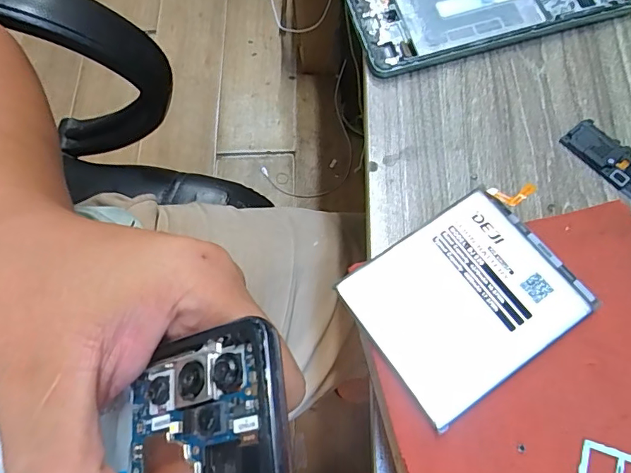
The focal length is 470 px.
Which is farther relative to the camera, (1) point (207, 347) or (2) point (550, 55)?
(2) point (550, 55)

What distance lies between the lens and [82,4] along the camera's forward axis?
416 millimetres

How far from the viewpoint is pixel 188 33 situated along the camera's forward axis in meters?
1.25

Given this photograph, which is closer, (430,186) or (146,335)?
(146,335)

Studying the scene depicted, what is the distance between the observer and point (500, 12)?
26.5 cm

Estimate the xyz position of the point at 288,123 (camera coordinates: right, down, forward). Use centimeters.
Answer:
(-6.6, -27.4, 113.6)

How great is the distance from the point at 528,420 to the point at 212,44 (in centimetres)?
125.3

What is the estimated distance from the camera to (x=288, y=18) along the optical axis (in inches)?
39.60

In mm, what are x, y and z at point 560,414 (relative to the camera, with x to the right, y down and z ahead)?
(83, 60, 159)

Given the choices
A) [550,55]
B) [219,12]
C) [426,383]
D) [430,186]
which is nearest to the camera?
[426,383]

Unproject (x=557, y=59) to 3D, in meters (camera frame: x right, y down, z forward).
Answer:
(0.134, -0.098, 0.257)

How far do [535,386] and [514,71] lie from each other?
17.5cm

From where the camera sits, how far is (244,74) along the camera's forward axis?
1195 millimetres

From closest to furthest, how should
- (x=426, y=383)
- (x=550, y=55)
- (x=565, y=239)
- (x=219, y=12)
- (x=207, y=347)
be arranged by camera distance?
(x=207, y=347) → (x=426, y=383) → (x=565, y=239) → (x=550, y=55) → (x=219, y=12)

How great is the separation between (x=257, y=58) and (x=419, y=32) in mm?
1018

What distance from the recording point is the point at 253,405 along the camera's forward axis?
122mm

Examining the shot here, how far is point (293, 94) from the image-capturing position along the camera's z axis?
113.6 cm

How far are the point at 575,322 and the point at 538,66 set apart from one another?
15.7 centimetres

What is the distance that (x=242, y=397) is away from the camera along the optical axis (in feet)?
0.41

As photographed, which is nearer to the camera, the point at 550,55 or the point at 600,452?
the point at 600,452

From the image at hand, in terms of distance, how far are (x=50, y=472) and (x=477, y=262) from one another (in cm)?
14.7

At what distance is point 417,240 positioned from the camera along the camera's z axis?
17.9 cm

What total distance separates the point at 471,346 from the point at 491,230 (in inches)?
1.79
